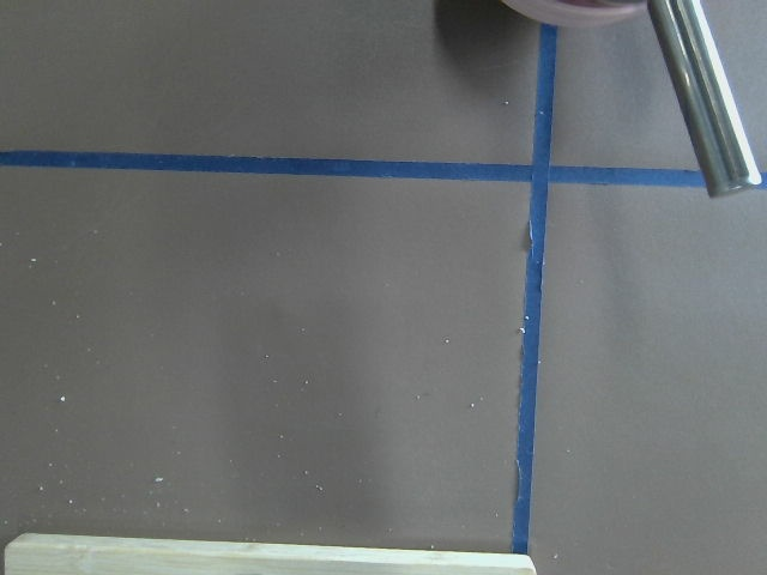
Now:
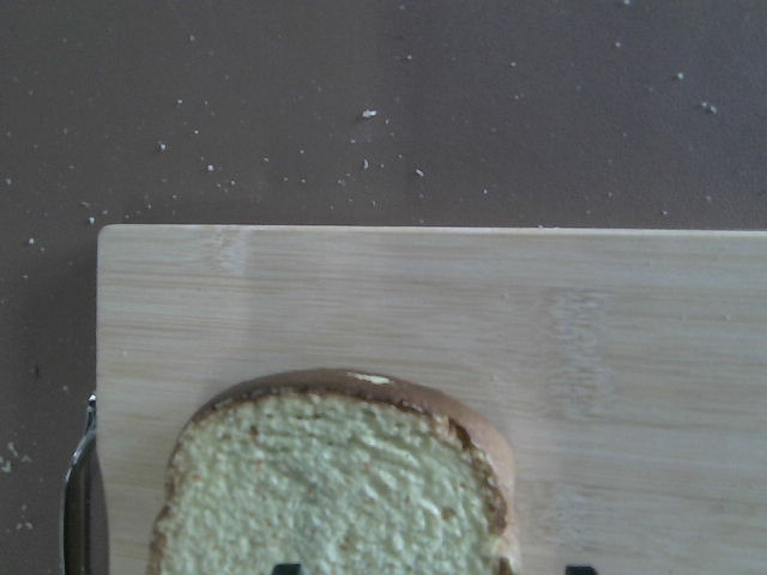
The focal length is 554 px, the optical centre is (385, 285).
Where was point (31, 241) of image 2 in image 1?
out of view
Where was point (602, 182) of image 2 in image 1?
[275, 519]
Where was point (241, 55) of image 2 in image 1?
[87, 441]
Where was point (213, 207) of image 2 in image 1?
[73, 522]
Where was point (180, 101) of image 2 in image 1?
[51, 463]
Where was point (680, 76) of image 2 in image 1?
[308, 471]
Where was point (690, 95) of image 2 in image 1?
[313, 480]
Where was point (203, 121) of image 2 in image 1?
[65, 475]
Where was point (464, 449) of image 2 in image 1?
out of view
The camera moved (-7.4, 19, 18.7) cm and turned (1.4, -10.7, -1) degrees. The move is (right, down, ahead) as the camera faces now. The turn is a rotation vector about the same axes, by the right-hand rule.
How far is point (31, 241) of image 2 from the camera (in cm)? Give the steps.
Same point in image 1: out of view, so can't triangulate
Depth by eye ≈ 22.1 cm
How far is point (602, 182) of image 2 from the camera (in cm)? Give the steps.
Same point in image 1: (275, 519)
Lens distortion: small
With the camera's turn undone = (275, 519) rotated by (-1.4, 10.7, 1) degrees = (375, 529)
Shift in y = 529 - 182 = 347 px
Pixels from centre = 529 - 285 = 244 px
Depth = (focal length · move down - pixels from centre · move ahead) / shift = (554 · 19 - 244 · 18.7) / 347 = (10526 - 4562.8) / 347 = 5963.2 / 347 = 17.2 cm
